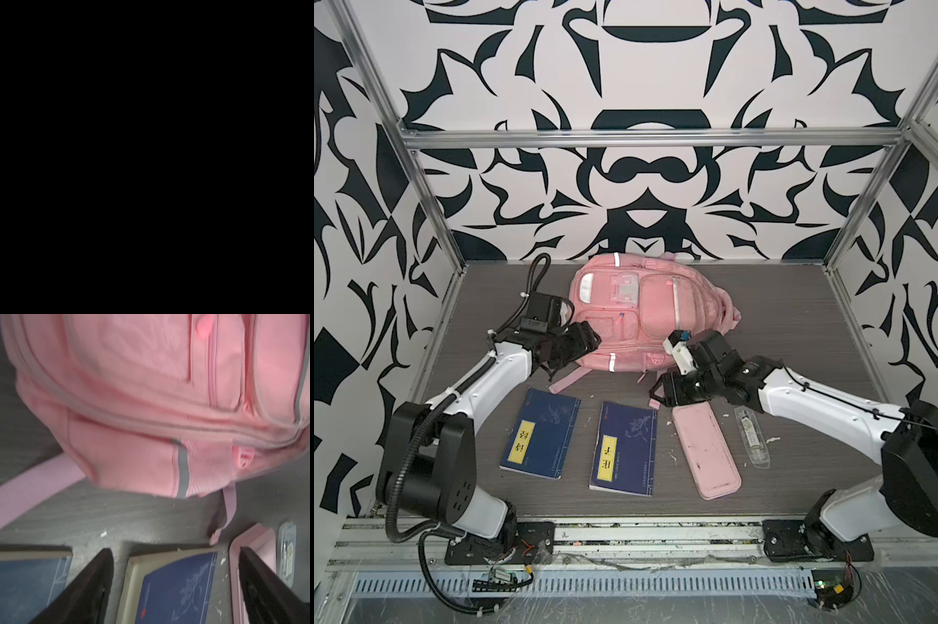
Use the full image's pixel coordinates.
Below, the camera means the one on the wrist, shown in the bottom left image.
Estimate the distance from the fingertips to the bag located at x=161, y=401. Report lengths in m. 0.103 m
